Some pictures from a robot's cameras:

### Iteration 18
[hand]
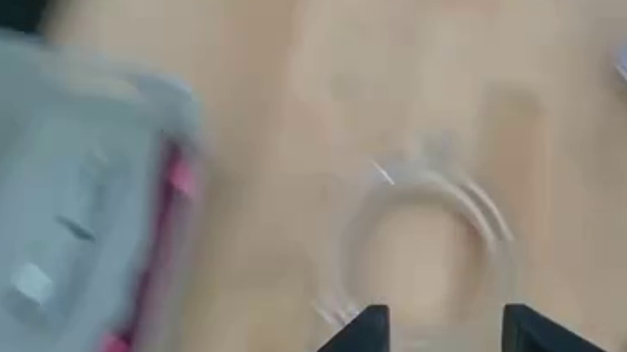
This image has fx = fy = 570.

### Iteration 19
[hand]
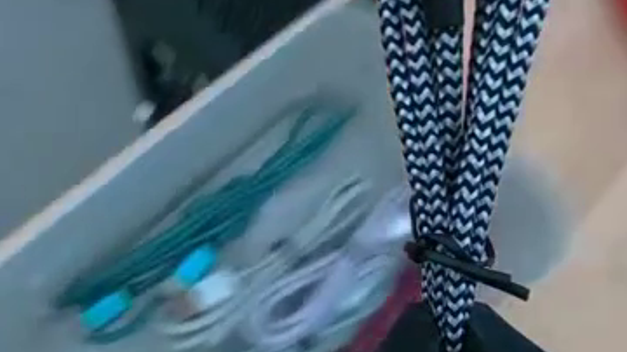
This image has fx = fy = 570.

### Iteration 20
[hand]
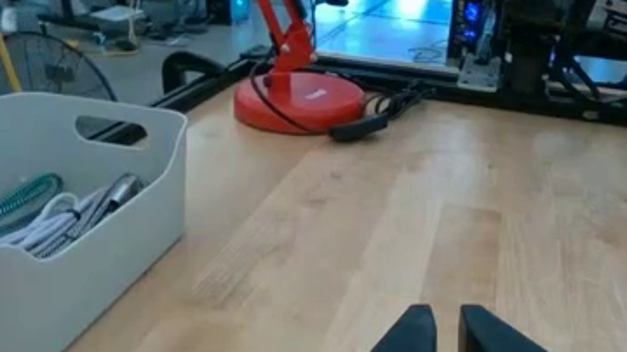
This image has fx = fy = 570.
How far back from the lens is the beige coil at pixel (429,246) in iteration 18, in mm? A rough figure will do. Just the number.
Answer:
374
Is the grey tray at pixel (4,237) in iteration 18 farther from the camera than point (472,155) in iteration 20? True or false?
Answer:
False
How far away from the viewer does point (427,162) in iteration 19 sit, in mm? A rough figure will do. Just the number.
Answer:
88
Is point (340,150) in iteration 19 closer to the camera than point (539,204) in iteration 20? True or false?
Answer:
True
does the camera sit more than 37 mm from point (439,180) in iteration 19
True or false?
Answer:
True
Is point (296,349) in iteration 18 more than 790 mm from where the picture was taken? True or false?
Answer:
False
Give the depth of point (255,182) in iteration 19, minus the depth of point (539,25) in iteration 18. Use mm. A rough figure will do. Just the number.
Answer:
-167
